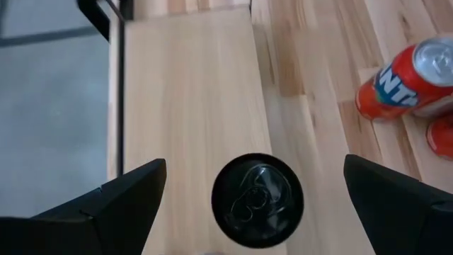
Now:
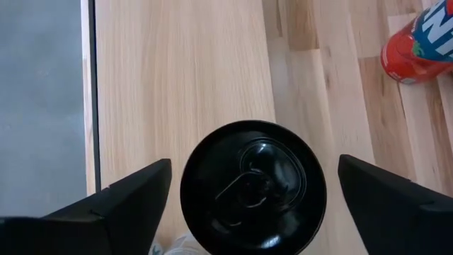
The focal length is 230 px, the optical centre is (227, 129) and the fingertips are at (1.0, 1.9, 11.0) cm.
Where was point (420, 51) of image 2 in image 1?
[381, 98]
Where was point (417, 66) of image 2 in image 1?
[381, 109]
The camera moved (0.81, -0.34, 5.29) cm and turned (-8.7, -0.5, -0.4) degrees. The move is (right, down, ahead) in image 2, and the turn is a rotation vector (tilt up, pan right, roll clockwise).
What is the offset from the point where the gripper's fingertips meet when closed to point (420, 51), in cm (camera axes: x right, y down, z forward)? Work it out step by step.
In image 1: (381, 98)
Lens distortion: small
Corrected for the turn = (381, 98) rotated by (8.7, 0.5, 0.4) degrees = (389, 62)
Parallax in x = 389 - 420 = -31 px
Pixels from centre = 389 - 227 = 162 px
Depth = (focal length * move right - pixels from centre * move ahead) / parallax = (230 * 0.81 - 162 * 5.29) / (-31) = (186.3 - 856.98) / (-31) = -670.68 / (-31) = 21.6 cm
Right of the camera ~ 18.4 cm
Down from the camera ~ -7.4 cm
From the fingertips = (right, down, depth) - fingertips = (18.4, -7.4, 21.6) - (1.0, 1.9, 11.0) = (17.4, -9.3, 10.6) cm
Would closing now pinch that exact spot? no
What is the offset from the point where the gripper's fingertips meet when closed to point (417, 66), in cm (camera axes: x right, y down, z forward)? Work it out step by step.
In image 1: (381, 109)
Lens distortion: small
Corrected for the turn = (381, 109) rotated by (8.7, 0.5, 0.4) degrees = (388, 74)
Parallax in x = 388 - 417 = -29 px
Pixels from centre = 388 - 227 = 161 px
Depth = (focal length * move right - pixels from centre * move ahead) / parallax = (230 * 0.81 - 161 * 5.29) / (-29) = (186.3 - 851.69) / (-29) = -665.39 / (-29) = 22.9 cm
Right of the camera ~ 19.1 cm
Down from the camera ~ -6.4 cm
From the fingertips = (right, down, depth) - fingertips = (19.1, -6.4, 22.9) - (1.0, 1.9, 11.0) = (18.1, -8.3, 11.9) cm
Would closing now pinch that exact spot? no
